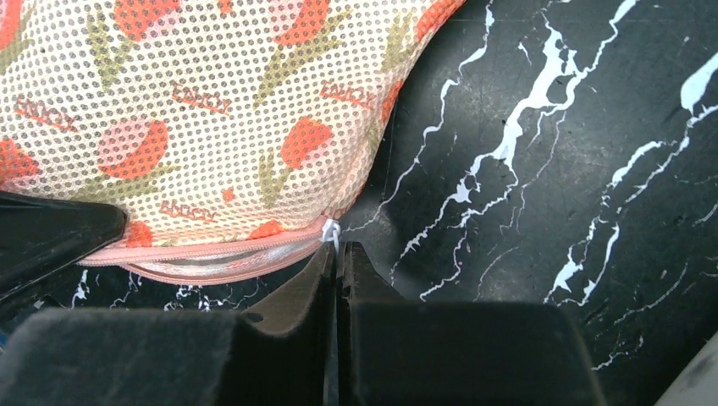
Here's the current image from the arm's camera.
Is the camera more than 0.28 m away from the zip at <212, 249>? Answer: No.
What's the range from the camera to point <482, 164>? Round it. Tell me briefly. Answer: Relative to the camera, point <482, 164> sits at a depth of 18 cm.
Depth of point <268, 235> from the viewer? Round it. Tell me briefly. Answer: In camera coordinates, point <268, 235> has a depth of 15 cm.
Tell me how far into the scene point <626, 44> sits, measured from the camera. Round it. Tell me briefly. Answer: From the viewpoint of this photo, point <626, 44> is 16 cm away.
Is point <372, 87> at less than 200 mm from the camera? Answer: Yes.
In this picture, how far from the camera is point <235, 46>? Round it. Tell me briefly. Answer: In this image, the depth of point <235, 46> is roughly 14 cm.
